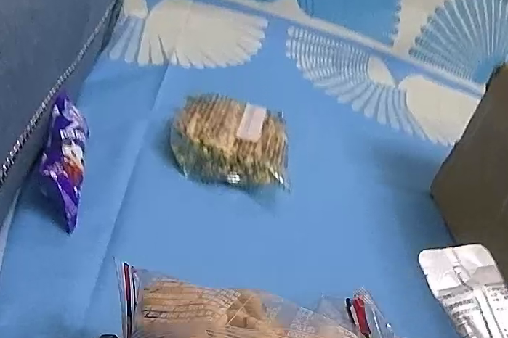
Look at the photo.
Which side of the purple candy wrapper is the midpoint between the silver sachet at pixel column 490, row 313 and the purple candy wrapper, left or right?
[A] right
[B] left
A
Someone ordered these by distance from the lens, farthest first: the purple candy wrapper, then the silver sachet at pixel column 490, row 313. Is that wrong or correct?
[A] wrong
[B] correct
B
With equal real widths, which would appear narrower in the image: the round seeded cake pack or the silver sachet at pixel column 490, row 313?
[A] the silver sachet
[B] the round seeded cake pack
B
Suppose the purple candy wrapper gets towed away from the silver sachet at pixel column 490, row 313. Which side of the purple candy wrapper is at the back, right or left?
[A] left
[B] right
B
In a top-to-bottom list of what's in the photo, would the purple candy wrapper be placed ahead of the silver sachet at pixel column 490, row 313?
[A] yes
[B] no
A
